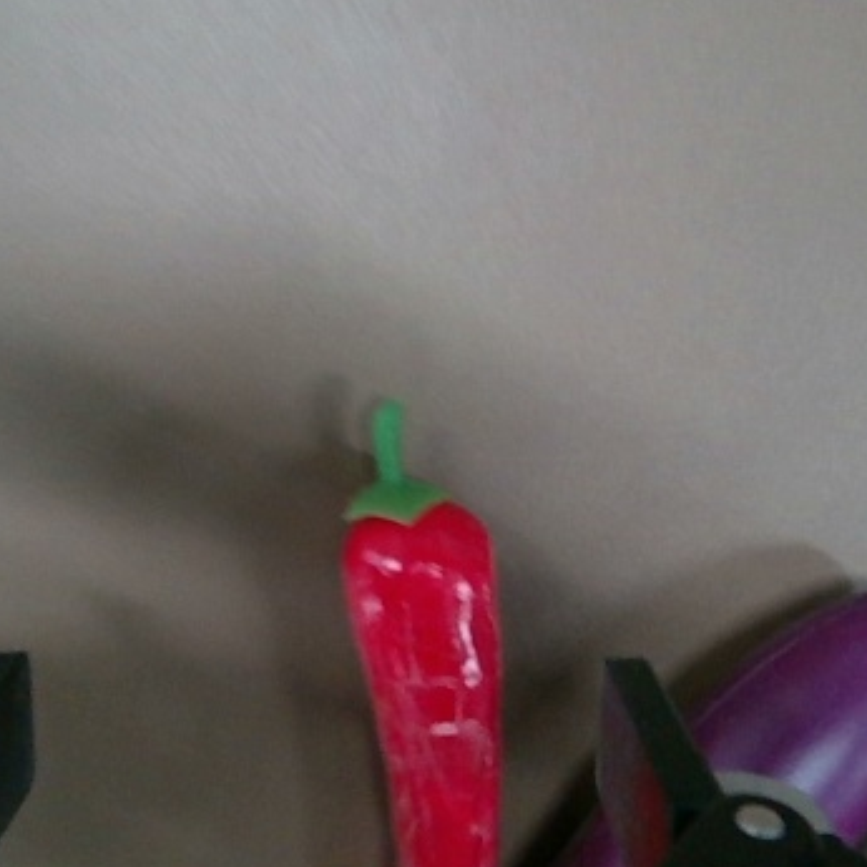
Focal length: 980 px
[request] Suppose the robot is aiming for the eggplant @ (x=825, y=712) but is positioned above the chili @ (x=425, y=692) by mistake. To fix this, should it move right or left?
(A) right
(B) left
[reply] A
[request] If I tell someone standing where the camera is to look right of the chili @ (x=425, y=692) to find the eggplant @ (x=825, y=712), is that correct advice?
(A) yes
(B) no
[reply] A
